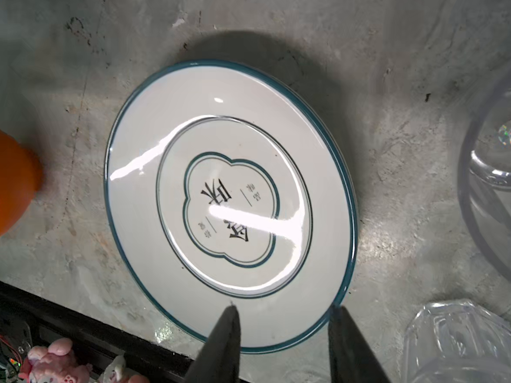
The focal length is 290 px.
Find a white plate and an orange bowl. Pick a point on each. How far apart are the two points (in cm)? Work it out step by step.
White plate: pixel (229, 188), depth ≈ 22.1 cm
Orange bowl: pixel (12, 163), depth ≈ 26.5 cm
Gap across the image ≈ 20.7 cm
Depth gap = 26.5 − 22.1 = 4.4 cm
Straight-line distance = √(gap across the image² + depth gap²) = √(20.7² + 4.4²) = 21.2 cm
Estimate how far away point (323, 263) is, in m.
0.192
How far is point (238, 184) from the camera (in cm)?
21.8
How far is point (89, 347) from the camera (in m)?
0.332
